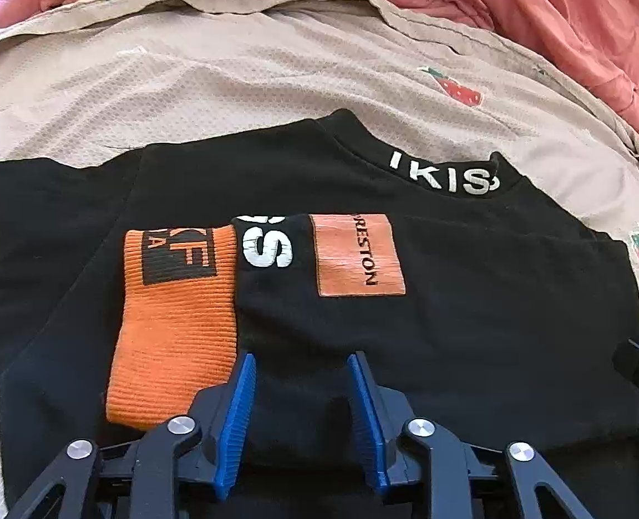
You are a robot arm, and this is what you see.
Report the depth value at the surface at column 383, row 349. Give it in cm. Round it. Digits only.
14
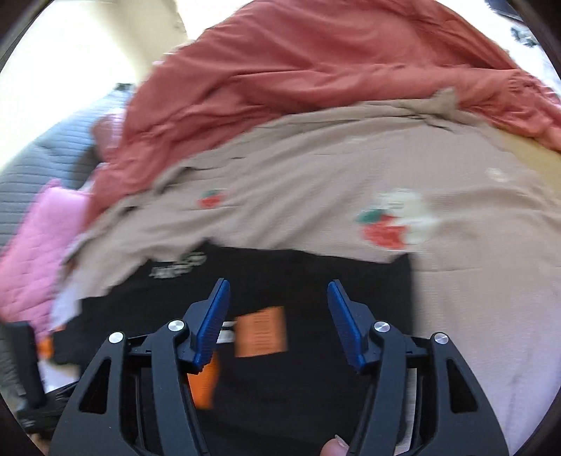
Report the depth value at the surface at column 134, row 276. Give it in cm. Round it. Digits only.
31
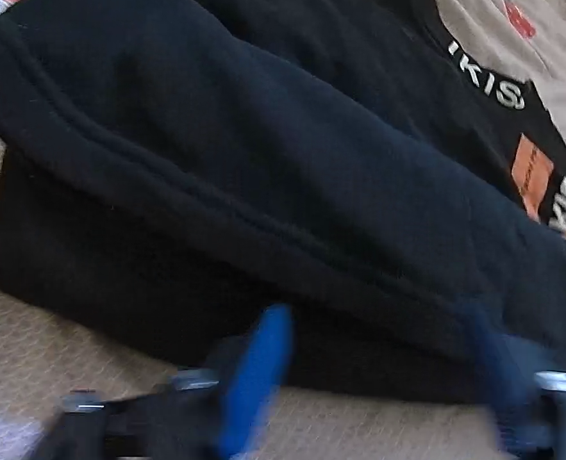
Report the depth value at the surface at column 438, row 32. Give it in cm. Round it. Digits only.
23
